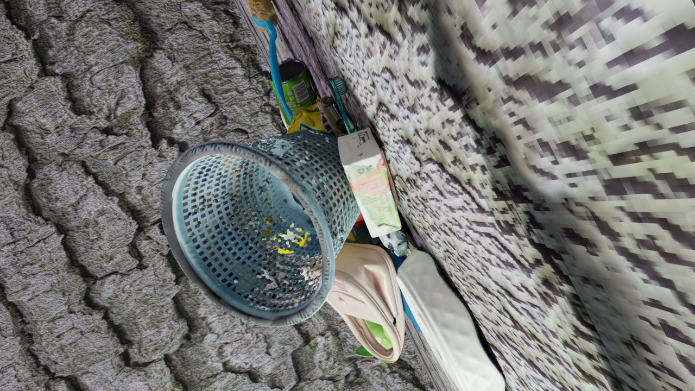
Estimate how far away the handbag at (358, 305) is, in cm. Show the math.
Edges: (363, 243), (383, 361)
Real span ≈ 21.5 cm
Span in the image = sqrt((383 - 363)^2 + (361 - 243)^2) = 120 px
Focal length ≈ 500 px
Depth = focal length * real span / span in the image = 500 * 21.5 / 120 = 89.6 cm
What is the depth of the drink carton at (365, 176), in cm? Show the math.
Edges: (351, 133), (387, 234)
Real span ≈ 12.1 cm
Span in the image = sqrt((387 - 351)^2 + (234 - 133)^2) = 107 px
Depth = focal length * real span / span in the image = 500 * 12.1 / 107 = 56.5 cm
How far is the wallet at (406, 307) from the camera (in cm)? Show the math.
Edges: (395, 255), (418, 331)
Real span ≈ 13.4 cm
Span in the image = sqrt((418 - 395)^2 + (331 - 255)^2) = 79 px
Depth = focal length * real span / span in the image = 500 * 13.4 / 79 = 84.8 cm
